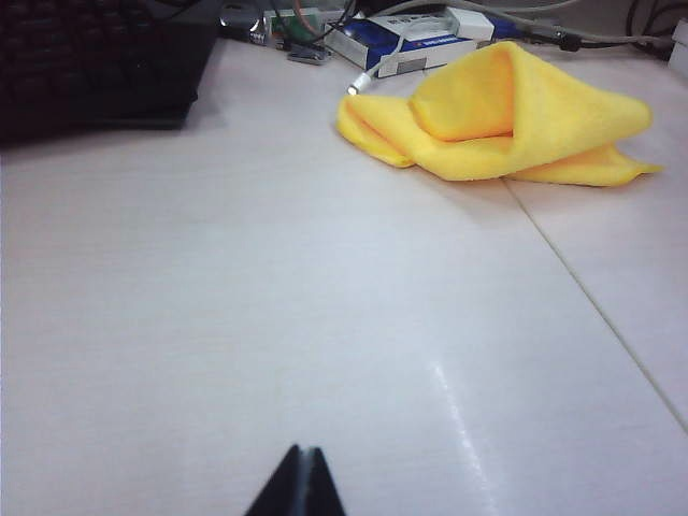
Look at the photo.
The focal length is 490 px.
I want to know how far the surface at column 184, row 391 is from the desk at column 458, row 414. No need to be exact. Roughly 12 cm.
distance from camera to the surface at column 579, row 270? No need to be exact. Roughly 30 cm.
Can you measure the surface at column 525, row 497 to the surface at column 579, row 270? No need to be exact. That's roughly 15 cm.
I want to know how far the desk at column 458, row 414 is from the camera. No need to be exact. Maybe 22 cm.
